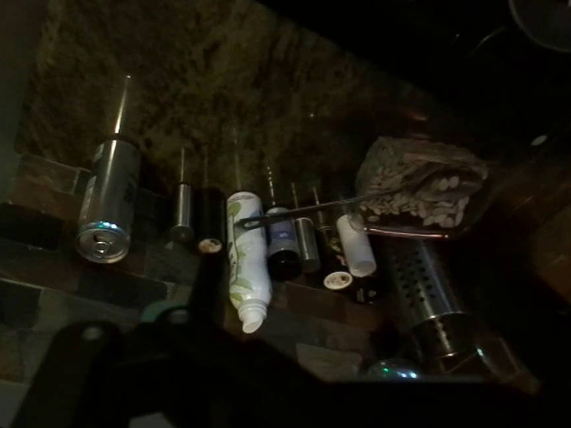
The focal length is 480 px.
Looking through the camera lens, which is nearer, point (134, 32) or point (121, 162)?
point (134, 32)

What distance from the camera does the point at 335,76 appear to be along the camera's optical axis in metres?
0.56

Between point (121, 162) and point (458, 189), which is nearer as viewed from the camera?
point (121, 162)

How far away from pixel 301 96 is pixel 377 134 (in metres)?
0.12

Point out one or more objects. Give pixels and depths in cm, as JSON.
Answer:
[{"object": "seed tub", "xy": [416, 187], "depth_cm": 64.0}]

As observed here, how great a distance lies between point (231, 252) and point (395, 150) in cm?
24.2

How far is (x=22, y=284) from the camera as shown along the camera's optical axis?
471mm

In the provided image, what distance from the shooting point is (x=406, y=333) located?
0.64 metres

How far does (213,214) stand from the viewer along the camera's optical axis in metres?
0.64

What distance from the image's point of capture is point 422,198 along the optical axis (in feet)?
2.12

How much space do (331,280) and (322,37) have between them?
329 millimetres

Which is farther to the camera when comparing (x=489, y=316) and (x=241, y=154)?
(x=241, y=154)

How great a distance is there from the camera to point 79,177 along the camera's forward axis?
0.61m

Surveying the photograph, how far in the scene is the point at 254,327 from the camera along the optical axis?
0.56m

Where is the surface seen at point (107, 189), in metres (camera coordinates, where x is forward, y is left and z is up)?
(0.528, 0.198, 0.028)

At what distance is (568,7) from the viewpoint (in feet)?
1.50

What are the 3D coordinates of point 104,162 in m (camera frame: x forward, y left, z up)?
(0.555, 0.212, 0.060)

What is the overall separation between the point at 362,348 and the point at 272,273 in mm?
159
